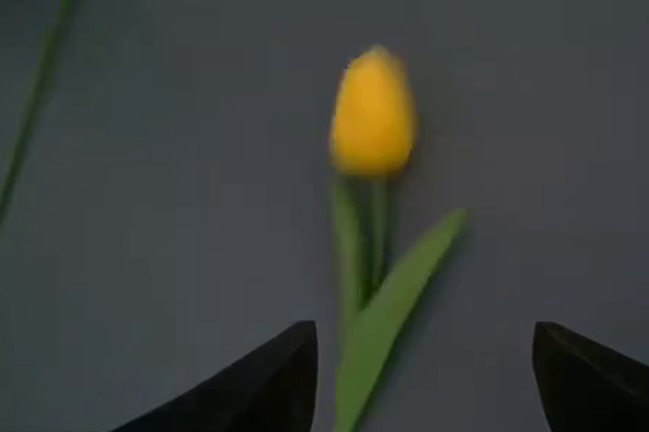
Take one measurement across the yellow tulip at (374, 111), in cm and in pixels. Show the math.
Physical size ≈ 3.4 cm
Edges: (333, 111), (415, 111)
Size in the image = 415 − 333 = 82 px
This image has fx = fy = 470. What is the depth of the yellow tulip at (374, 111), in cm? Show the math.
Distance from the camera = focal length × physical size ÷ size in the image = 470 × 3.4 ÷ 82 = 19.5 cm
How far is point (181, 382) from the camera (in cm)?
24.1
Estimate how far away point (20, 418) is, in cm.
28.3
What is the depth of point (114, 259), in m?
0.271
